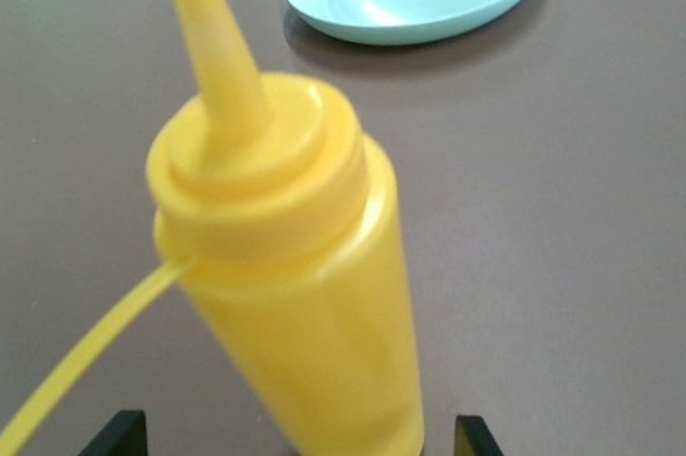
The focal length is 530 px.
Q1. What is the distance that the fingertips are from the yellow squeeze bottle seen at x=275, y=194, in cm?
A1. The fingertips are 10.8 centimeters from the yellow squeeze bottle seen at x=275, y=194.

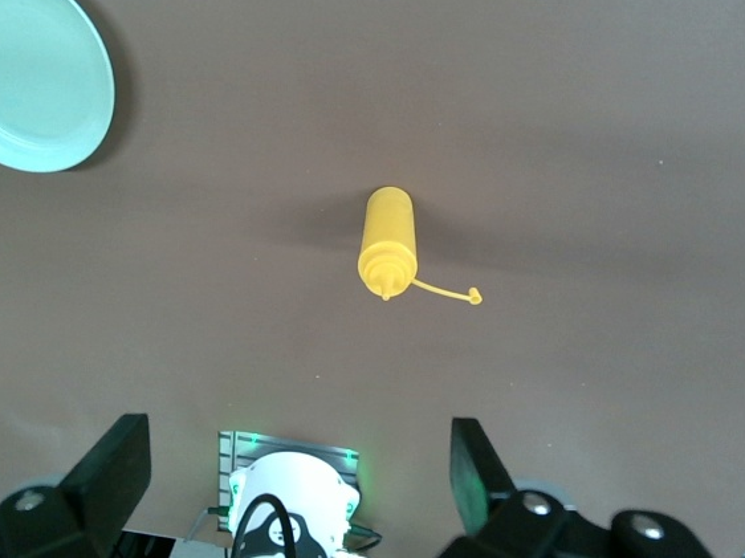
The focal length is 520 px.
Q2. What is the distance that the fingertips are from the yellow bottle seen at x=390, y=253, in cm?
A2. The fingertips are 25.5 centimeters from the yellow bottle seen at x=390, y=253.

